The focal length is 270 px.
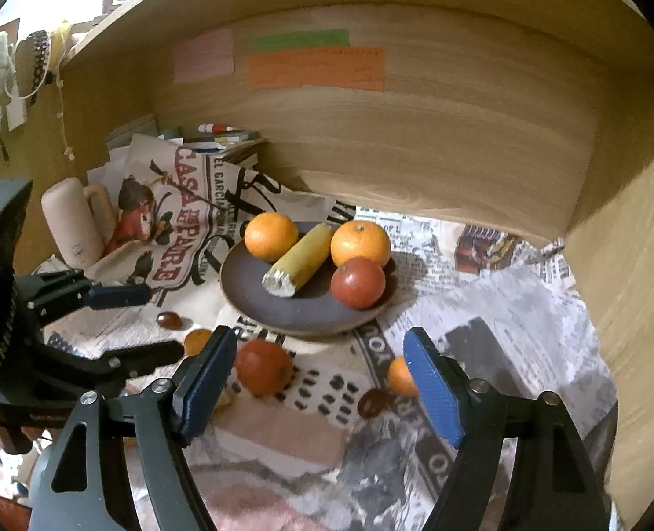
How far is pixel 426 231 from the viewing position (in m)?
0.385

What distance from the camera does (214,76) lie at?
0.349m

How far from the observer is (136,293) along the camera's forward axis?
0.562 ft

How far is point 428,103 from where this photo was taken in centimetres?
28.8

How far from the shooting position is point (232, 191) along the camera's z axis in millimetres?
350

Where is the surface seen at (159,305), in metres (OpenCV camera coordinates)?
(-0.191, 0.046, 0.268)

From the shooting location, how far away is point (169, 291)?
286 millimetres

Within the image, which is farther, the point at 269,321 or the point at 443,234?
the point at 443,234

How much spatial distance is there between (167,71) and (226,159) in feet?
0.940

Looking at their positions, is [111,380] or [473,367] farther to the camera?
[473,367]

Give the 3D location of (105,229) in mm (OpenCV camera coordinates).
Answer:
(-384, -62, 354)

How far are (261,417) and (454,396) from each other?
0.162 meters

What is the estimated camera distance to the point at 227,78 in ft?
1.142

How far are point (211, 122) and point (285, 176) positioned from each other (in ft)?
0.577

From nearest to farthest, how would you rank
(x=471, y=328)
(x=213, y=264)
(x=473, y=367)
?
1. (x=473, y=367)
2. (x=471, y=328)
3. (x=213, y=264)

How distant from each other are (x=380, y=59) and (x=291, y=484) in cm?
44.4

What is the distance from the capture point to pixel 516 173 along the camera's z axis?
0.958ft

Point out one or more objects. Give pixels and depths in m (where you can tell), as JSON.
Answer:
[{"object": "red apple", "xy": [357, 282], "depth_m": 0.242}, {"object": "wooden side wall", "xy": [634, 280]}, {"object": "dark plate", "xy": [283, 313], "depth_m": 0.259}, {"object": "dark grape", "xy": [373, 403], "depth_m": 0.182}, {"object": "cream mug", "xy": [69, 227]}, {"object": "wooden back wall", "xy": [414, 148], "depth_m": 0.333}]
